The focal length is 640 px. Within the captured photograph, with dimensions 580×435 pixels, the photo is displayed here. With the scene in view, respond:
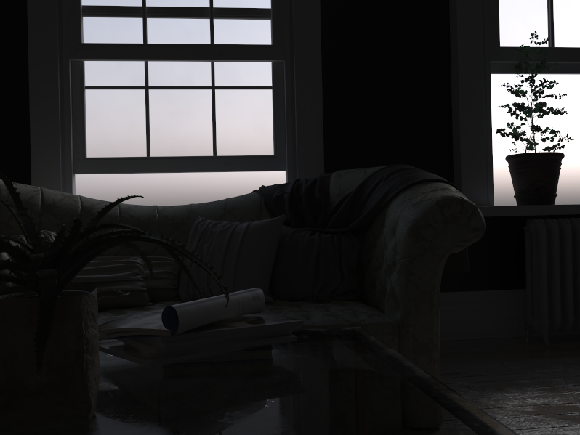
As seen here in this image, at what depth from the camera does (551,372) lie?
348 centimetres

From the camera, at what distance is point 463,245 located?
273cm

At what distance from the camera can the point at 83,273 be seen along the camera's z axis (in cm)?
303

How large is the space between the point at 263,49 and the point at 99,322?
223 centimetres

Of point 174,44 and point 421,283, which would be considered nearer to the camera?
point 421,283

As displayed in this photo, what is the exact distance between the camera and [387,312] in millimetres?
2841

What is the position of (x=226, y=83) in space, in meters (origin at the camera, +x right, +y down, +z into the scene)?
(-0.42, -0.88, 4.24)

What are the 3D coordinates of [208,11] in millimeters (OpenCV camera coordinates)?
(-526, -1334, 4174)

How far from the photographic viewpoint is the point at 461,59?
171 inches

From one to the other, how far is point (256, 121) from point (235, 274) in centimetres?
143

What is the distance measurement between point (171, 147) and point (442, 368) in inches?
85.2

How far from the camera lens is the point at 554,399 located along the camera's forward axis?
2.98m

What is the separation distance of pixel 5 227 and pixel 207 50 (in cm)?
168

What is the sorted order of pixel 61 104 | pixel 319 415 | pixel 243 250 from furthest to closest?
pixel 61 104, pixel 243 250, pixel 319 415

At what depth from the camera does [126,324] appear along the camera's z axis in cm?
128

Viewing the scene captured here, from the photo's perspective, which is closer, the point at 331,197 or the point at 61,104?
the point at 331,197

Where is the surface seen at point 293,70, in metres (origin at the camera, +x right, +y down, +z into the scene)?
(0.02, -0.97, 4.24)

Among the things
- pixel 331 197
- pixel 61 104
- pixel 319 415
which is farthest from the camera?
pixel 61 104

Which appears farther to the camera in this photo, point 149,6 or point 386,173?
point 149,6

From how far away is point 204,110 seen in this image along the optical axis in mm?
4221

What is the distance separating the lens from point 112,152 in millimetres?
4144

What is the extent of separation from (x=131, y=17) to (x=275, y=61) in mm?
955

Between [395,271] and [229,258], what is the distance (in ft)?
2.74
